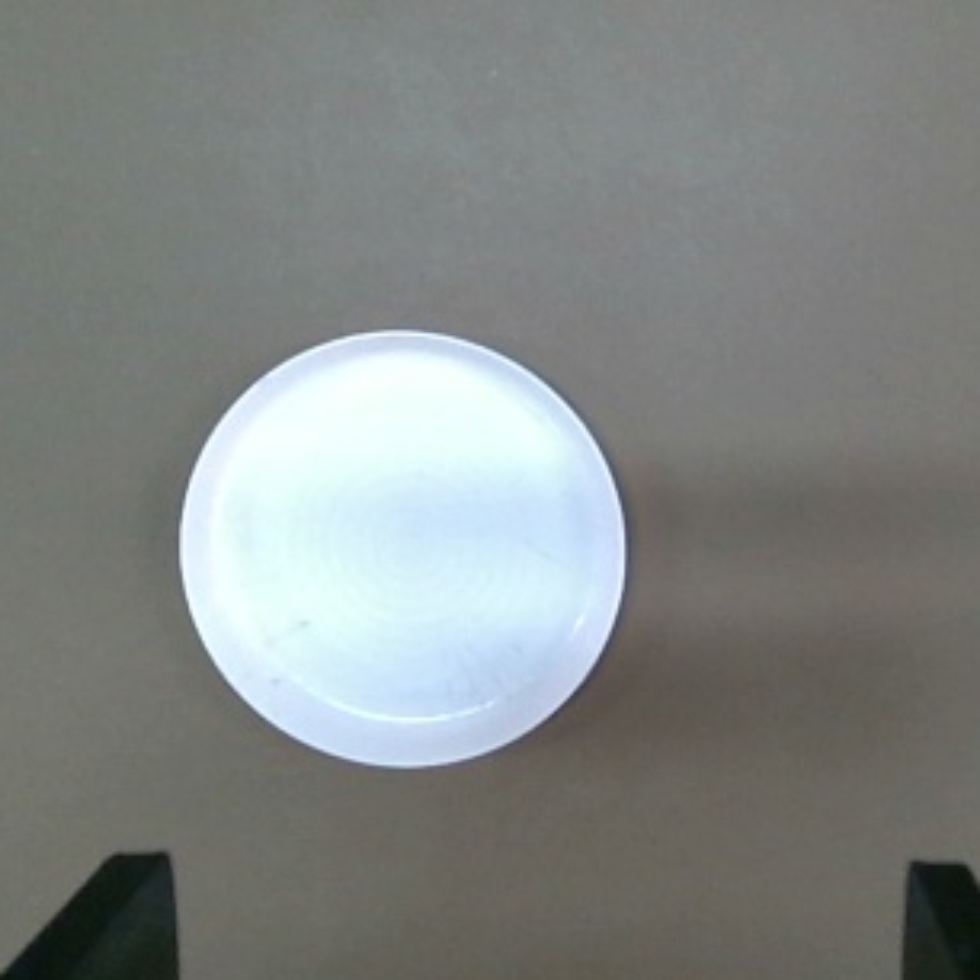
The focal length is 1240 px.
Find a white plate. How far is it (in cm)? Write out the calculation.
Location: (405, 549)
Opposite edges: (180, 549), (626, 549)
Size in the image = 626 − 180 = 446 px
Real size ≈ 18.6 cm
Distance from the camera = focal length × real size / size in the image = 1240 × 18.6 / 446 = 51.7 cm
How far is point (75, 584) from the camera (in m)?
0.531
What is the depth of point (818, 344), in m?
0.526
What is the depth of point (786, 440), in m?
0.530
